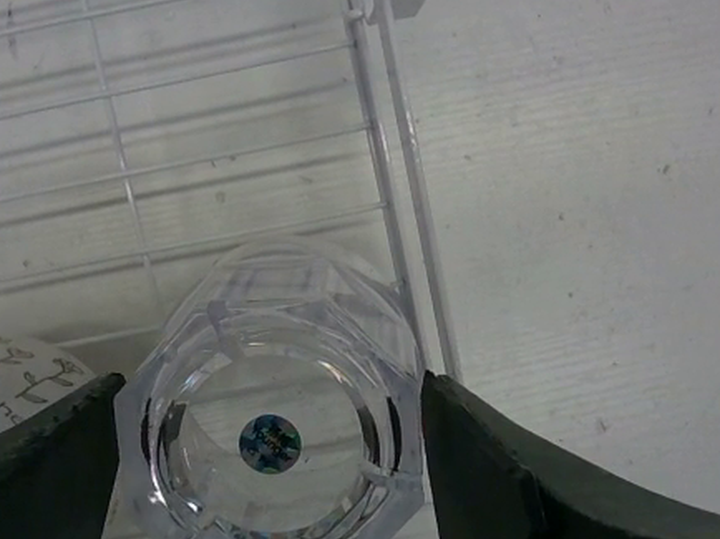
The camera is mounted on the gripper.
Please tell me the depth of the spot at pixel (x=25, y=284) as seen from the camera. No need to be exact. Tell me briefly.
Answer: The spot at pixel (x=25, y=284) appears at a camera distance of 26 centimetres.
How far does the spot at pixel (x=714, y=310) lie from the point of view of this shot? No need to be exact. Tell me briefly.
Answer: From where the picture was taken, the spot at pixel (x=714, y=310) is about 27 centimetres away.
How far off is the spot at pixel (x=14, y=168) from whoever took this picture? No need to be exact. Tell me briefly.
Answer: The spot at pixel (x=14, y=168) appears at a camera distance of 25 centimetres.
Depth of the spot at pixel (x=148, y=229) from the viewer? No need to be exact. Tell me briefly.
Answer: From the viewpoint of this photo, the spot at pixel (x=148, y=229) is 26 centimetres away.
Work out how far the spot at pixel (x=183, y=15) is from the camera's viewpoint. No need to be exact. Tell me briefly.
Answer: In camera coordinates, the spot at pixel (x=183, y=15) has a depth of 25 centimetres.
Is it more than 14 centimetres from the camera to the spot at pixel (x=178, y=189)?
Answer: Yes
